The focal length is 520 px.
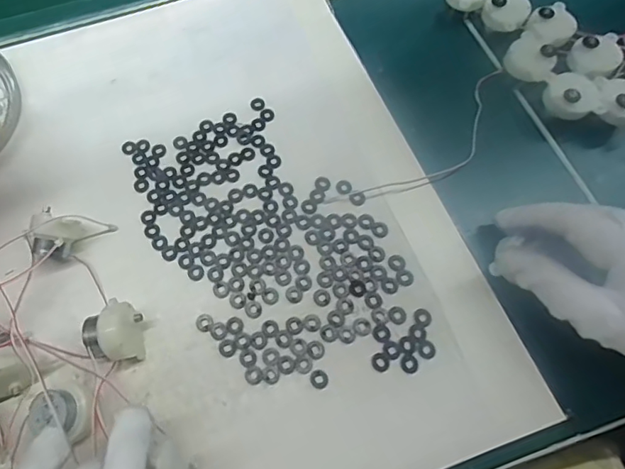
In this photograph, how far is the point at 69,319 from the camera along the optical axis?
0.318m

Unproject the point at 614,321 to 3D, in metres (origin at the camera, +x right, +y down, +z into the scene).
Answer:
(0.153, 0.042, 0.312)

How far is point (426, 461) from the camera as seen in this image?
32.1 cm

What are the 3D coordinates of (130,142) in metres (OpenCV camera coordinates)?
(-0.135, -0.068, 0.359)

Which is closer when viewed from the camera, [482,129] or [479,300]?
[479,300]

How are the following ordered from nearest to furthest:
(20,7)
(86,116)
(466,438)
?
(466,438), (86,116), (20,7)

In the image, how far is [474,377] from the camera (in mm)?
343

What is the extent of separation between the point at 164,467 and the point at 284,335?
0.358ft

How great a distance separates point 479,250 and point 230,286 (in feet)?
0.543

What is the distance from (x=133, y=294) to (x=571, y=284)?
25.7 centimetres

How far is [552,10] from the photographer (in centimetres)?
40.0

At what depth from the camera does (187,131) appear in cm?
36.9

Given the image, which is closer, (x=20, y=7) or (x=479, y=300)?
(x=479, y=300)

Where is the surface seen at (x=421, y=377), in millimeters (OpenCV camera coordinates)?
(61, 81, 337)

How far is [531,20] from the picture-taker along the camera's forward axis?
40.5 cm

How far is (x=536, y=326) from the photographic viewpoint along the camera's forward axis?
35.6 cm

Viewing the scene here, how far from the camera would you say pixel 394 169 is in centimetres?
37.6

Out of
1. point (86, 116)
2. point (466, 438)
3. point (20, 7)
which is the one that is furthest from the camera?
point (20, 7)

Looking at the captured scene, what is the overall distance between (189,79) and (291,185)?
11.9 cm

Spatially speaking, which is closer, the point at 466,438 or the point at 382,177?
the point at 466,438

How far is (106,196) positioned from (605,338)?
0.308 metres

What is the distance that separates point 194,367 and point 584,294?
22.3 centimetres

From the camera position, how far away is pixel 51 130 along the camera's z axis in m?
0.358
